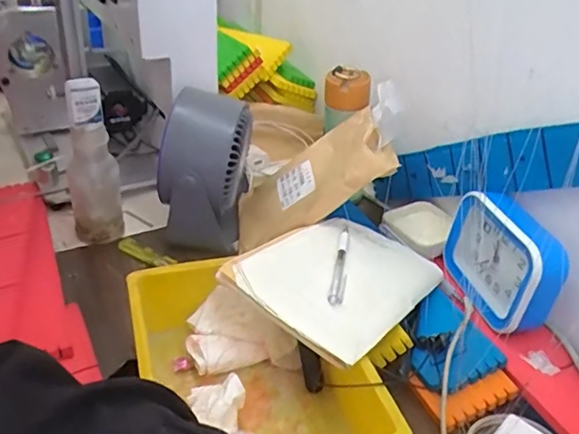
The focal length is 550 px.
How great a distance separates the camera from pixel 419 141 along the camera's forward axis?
69.3 centimetres

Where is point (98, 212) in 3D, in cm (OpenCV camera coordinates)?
(-22.7, -0.6, 66.4)

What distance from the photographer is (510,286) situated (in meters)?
0.55

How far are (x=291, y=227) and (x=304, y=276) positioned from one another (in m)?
0.12

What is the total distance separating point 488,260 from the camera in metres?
0.58

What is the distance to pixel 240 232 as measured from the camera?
69.6cm

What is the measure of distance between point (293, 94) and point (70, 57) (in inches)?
13.36

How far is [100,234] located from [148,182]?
131mm

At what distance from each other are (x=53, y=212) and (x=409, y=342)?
19.02 inches

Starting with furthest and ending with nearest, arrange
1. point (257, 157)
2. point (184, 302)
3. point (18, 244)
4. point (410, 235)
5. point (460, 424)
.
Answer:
point (257, 157) > point (410, 235) > point (18, 244) > point (184, 302) > point (460, 424)

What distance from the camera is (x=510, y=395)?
1.604 feet

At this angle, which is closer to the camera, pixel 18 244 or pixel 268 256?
pixel 268 256

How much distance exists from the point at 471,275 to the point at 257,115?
0.44 meters

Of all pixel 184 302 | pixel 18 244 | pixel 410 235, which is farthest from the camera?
pixel 410 235

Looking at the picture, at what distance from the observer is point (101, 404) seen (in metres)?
0.24

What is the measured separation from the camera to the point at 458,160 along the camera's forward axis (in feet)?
2.10

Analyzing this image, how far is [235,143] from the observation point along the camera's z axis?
62.1cm

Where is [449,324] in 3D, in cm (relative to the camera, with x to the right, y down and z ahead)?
(16.4, 11.0, 55.6)

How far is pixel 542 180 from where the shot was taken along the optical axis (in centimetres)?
53.2

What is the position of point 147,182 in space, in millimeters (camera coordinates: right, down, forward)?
(-201, -48, 785)

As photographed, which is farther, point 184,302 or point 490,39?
point 490,39

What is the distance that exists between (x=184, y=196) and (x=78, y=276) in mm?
150

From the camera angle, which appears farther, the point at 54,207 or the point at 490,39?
the point at 54,207
